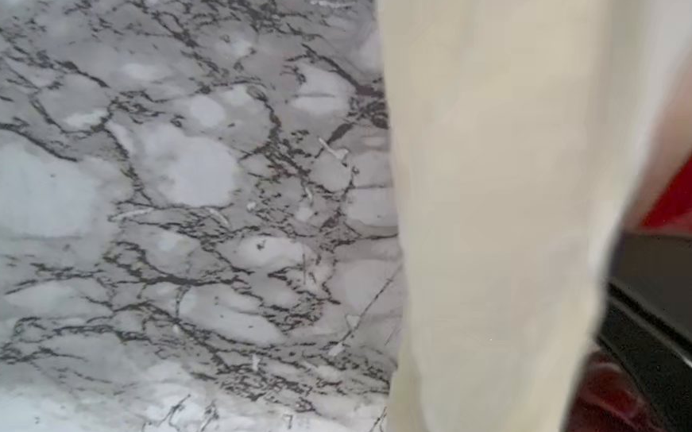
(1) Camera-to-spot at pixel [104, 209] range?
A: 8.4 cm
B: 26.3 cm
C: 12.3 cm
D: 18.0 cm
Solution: D
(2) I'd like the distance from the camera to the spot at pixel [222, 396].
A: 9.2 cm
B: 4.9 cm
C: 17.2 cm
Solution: C
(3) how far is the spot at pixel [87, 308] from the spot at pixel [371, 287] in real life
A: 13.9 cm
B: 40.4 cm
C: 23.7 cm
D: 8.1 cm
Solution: D
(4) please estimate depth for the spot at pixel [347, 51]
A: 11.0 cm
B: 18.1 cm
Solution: B
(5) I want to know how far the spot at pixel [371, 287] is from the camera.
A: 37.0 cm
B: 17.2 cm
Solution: B
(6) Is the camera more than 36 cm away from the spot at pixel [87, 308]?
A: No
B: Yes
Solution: A
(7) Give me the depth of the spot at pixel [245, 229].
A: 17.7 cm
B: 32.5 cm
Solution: A
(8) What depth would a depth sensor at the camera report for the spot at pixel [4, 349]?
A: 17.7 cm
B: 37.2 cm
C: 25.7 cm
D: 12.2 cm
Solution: A
